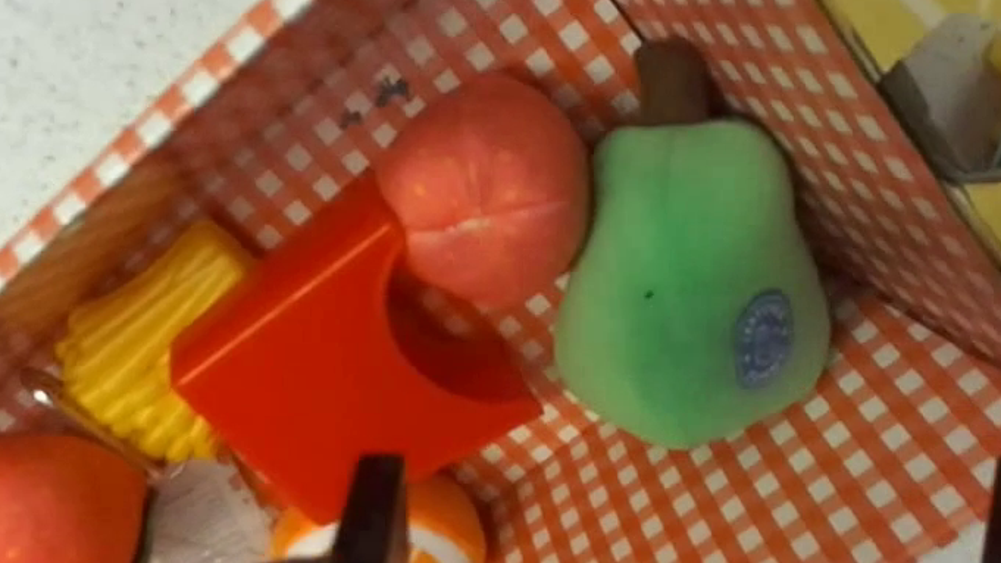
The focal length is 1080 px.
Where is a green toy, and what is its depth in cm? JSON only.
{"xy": [694, 307], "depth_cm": 24.2}
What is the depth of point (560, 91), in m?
0.276
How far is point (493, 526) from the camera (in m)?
0.313
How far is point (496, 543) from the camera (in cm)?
30.9
